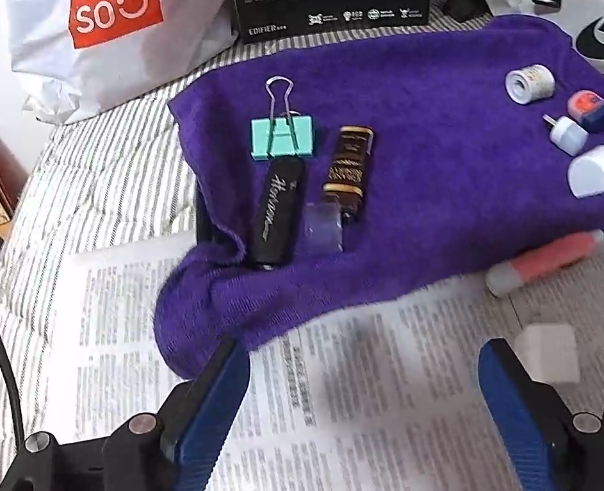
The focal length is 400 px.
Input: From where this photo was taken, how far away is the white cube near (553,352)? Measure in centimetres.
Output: About 14.3 centimetres.
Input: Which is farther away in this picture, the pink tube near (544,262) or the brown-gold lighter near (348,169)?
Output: It would be the brown-gold lighter.
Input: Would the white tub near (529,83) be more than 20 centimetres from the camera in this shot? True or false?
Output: true
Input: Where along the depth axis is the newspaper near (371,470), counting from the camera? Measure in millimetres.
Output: It's about 150 millimetres away.
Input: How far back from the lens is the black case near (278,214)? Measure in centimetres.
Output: Depth: 22.4 centimetres.
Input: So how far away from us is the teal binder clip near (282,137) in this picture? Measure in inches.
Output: I'd estimate 10.3 inches.
